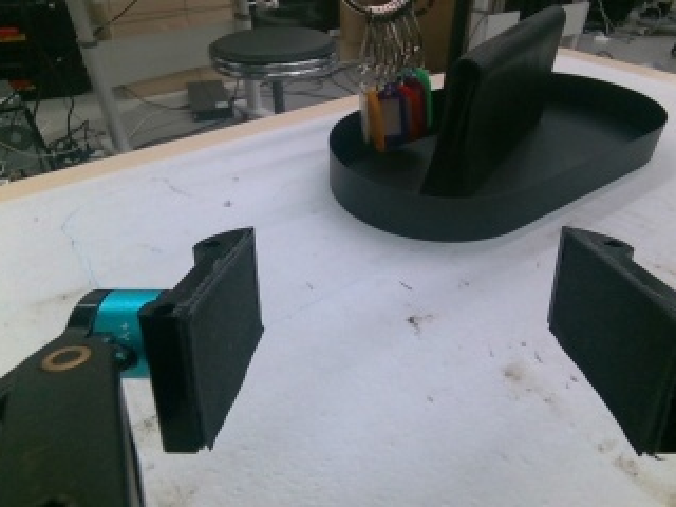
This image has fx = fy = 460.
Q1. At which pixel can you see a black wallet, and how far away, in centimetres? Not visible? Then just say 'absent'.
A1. x=493, y=100, 27.1 cm

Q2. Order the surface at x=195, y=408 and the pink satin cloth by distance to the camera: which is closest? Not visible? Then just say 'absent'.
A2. absent

